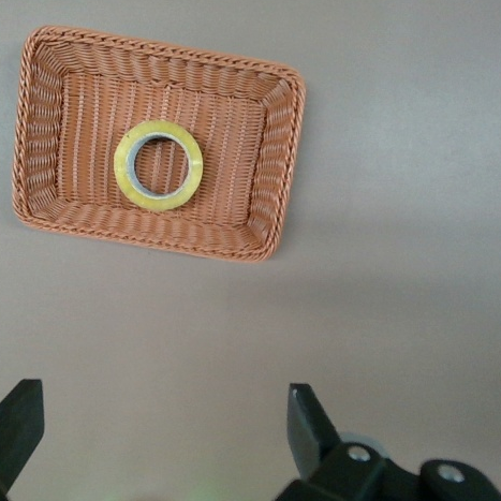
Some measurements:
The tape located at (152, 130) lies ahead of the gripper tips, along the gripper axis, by 372 mm.
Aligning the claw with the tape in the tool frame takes 41 mm to the left and 178 mm up.
